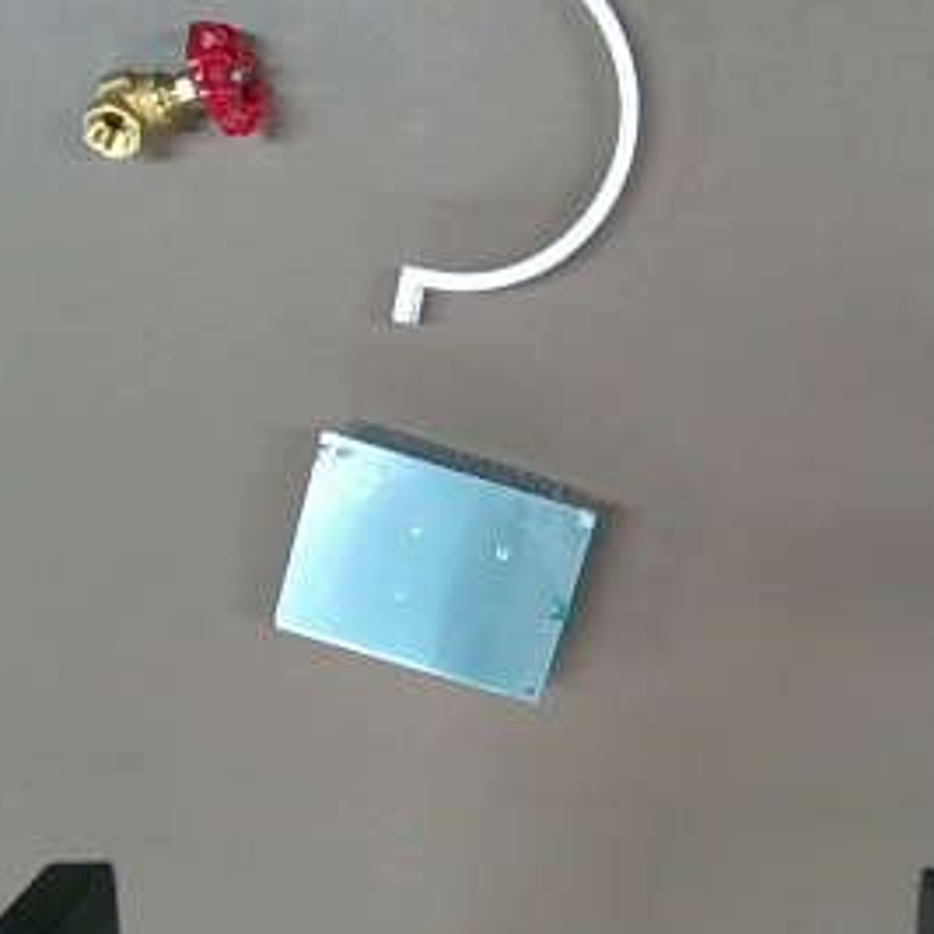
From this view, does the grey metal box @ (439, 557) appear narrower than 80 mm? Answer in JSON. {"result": false}
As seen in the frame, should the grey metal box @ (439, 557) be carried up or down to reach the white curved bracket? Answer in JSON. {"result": "up"}
